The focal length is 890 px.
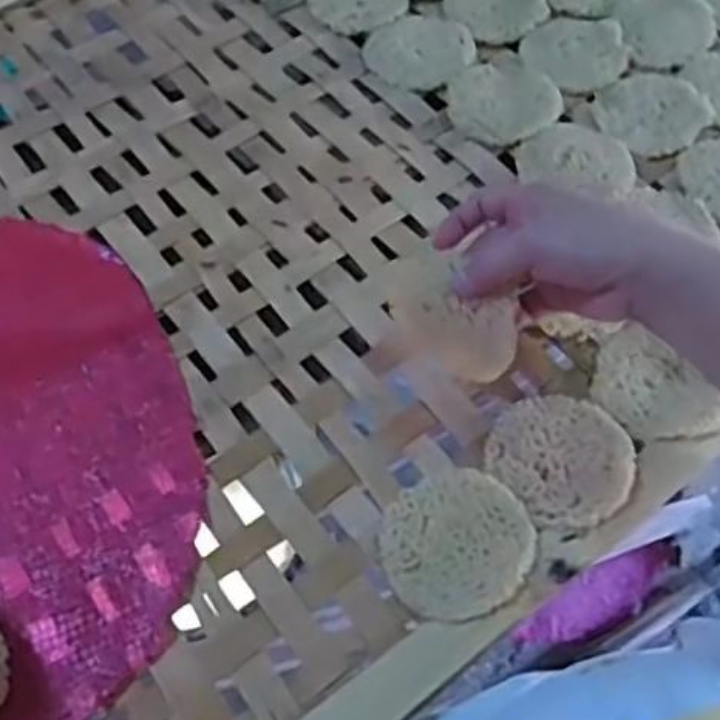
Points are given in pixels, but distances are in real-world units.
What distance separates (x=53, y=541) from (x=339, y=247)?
0.244 metres

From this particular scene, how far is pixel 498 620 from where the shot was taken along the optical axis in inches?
17.77

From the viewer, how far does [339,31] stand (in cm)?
67.1

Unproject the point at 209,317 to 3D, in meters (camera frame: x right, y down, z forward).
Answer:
(-0.093, -0.027, 0.549)

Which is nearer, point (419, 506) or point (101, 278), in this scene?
point (419, 506)

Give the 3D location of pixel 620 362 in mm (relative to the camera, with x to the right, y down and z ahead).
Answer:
(154, 1, 527)

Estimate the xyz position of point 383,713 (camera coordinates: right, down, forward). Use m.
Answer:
(0.012, 0.171, 0.441)

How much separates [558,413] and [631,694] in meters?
0.204

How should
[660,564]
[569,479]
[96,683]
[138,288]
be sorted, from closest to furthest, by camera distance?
[96,683] → [569,479] → [138,288] → [660,564]

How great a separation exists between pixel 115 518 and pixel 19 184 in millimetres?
262

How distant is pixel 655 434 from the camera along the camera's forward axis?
50.2 cm

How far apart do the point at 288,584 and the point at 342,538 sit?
0.037 m

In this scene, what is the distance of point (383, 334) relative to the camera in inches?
21.34

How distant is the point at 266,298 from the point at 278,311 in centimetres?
1.2

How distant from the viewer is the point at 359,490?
1.604ft

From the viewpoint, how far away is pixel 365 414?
20.22 inches

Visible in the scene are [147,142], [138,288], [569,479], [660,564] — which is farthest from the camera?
[660,564]

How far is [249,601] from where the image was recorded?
1.511 ft

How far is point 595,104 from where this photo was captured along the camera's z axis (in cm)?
62.6

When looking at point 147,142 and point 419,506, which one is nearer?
point 419,506

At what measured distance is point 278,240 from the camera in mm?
576

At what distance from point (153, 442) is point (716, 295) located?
30.6 centimetres
